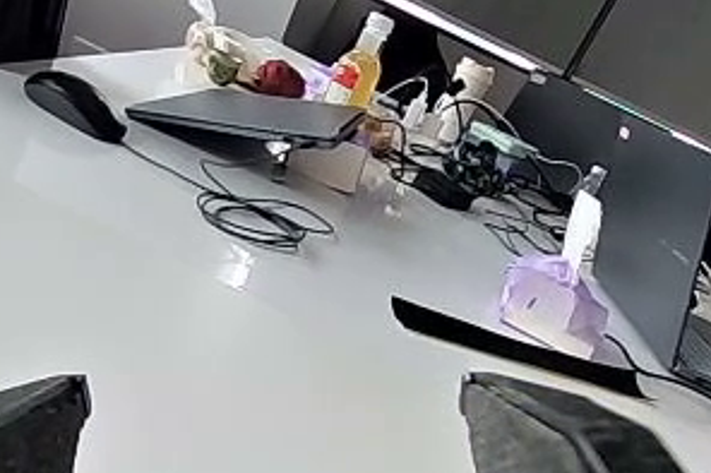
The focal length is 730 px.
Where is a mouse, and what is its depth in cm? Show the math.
Location: (56, 92)
Edges: (31, 76), (125, 130)
Size in the image = sqrt((125 - 31)^2 + (130 - 76)^2) = 108 px
True size ≈ 10.1 cm
Depth = focal length * true size / size in the image = 730 * 10.1 / 108 = 68.3 cm
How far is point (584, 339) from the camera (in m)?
0.728
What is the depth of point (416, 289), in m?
0.713
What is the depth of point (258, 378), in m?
0.437
